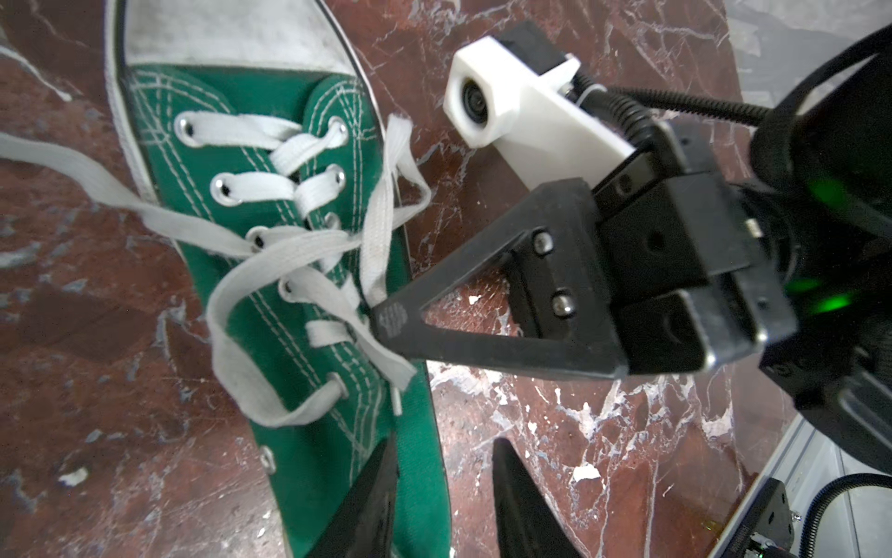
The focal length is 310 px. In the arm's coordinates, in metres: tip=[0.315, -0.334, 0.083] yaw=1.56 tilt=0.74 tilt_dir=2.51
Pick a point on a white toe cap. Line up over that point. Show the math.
White toe cap: pixel (231, 34)
Spot straight below the gripper: (400, 425)
Gap right in the picture ≈ -0.062 m
Gap up in the picture ≈ 0.124 m
Picture right, in the arm's axes = (cos(yaw), sin(yaw)) = (cos(1.56), sin(1.56)) = (0.011, 1.000)
Picture up, in the arm's axes = (-sin(yaw), cos(yaw)) = (-1.000, 0.011)
Move = gap right × picture right + gap up × picture up = -0.062 × (0.011, 1.000) + 0.124 × (-1.000, 0.011) = (-0.125, -0.061) m
Goal = tip + move = (0.315, -0.334) + (-0.125, -0.061) = (0.190, -0.395) m
Length of the move = √((-0.125)² + (-0.061)²) = 0.139 m
Lined up to begin with (within 0.02 m)? 0.139 ≥ 0.02, so no
